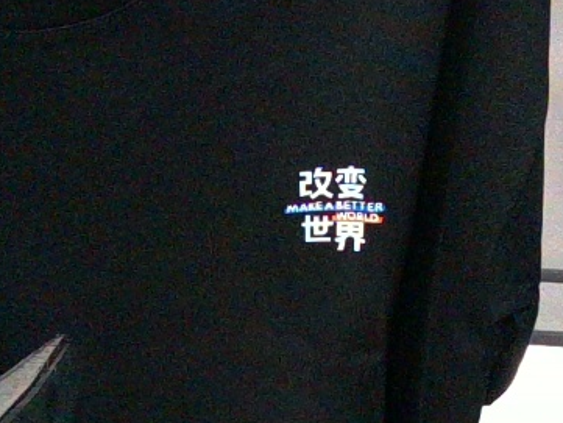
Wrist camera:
Estimate how far from the lens the spot at (392, 247) is. Round it.

roughly 33 cm

How far off is the spot at (208, 244) from the spot at (392, 247)? Round it.

roughly 10 cm

What depth does the camera see the spot at (223, 286) at? Round it.

roughly 33 cm

From this vantage point, how far off is the spot at (223, 401)? Round it.

roughly 36 cm

